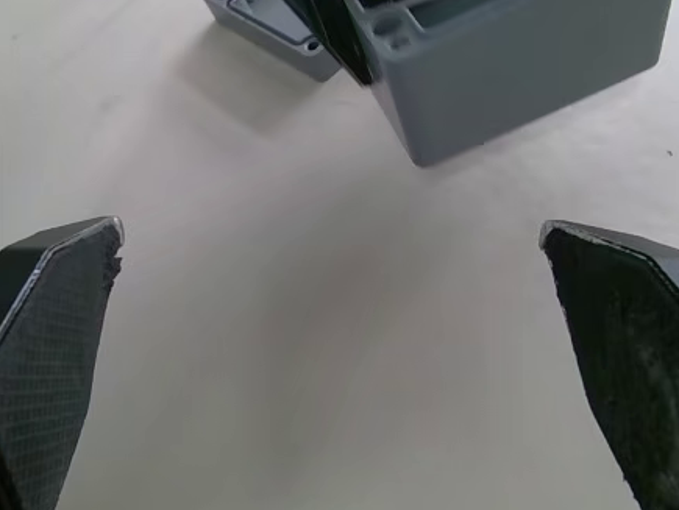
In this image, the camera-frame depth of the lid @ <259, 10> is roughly 25 cm.
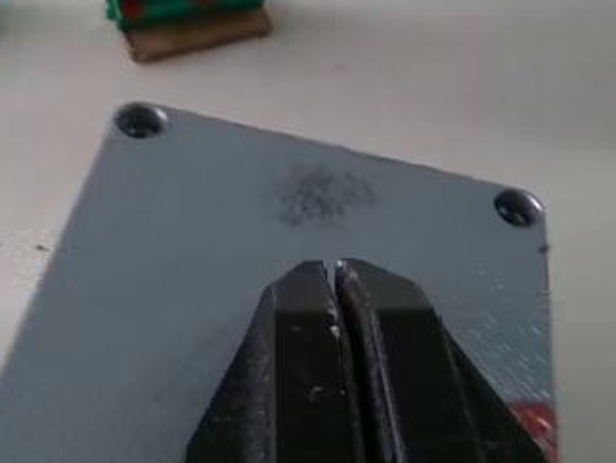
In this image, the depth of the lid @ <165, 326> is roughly 10 cm.
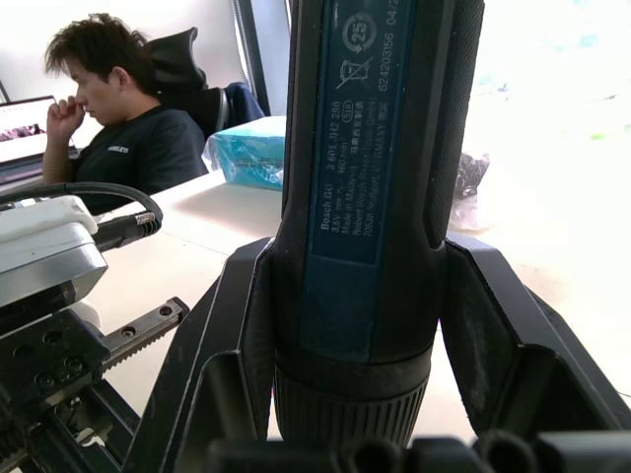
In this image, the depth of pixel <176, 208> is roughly 59 cm.
